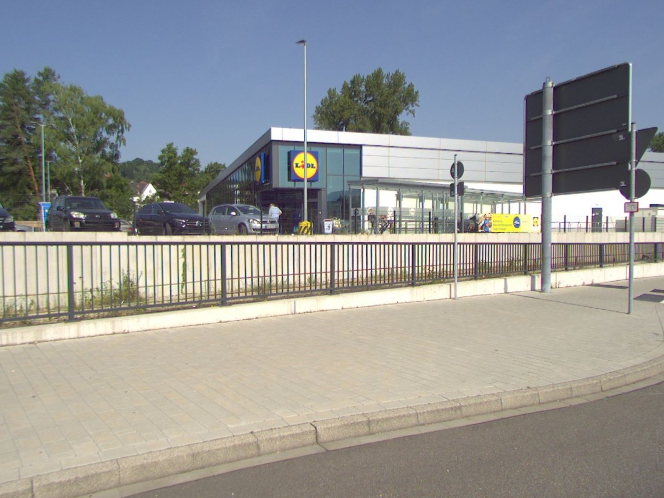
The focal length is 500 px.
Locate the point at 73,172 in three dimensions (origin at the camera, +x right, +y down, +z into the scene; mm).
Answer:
(-38307, -10874, 70685)

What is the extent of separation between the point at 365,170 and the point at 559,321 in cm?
2669

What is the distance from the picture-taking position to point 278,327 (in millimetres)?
7650

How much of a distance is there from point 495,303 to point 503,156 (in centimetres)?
3103

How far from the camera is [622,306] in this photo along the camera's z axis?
11.3m

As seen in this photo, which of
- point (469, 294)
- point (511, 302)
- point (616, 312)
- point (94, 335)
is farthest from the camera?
point (469, 294)

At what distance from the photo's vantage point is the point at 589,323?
8.95 meters

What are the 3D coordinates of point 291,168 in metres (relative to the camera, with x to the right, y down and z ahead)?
(-2.75, -5.15, 32.72)

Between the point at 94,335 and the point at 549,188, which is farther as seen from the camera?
the point at 549,188

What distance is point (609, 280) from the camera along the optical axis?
17.4 metres

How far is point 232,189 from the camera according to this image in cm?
4494

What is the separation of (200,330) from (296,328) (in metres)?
1.46

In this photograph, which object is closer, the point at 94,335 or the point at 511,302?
the point at 94,335

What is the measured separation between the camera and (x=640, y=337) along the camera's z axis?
7.97 metres

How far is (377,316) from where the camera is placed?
8.95 meters

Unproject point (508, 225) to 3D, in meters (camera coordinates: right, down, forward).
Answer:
(10.21, -1.30, 29.82)

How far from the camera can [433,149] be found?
122 feet

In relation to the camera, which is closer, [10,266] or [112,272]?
[10,266]

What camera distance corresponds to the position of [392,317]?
8936mm

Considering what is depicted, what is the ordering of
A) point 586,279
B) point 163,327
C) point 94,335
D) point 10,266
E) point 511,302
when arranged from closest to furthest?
1. point 94,335
2. point 163,327
3. point 511,302
4. point 10,266
5. point 586,279

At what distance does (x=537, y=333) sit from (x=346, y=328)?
2.92 m

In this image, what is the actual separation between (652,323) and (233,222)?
16.1 metres

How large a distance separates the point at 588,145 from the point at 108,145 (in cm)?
7520
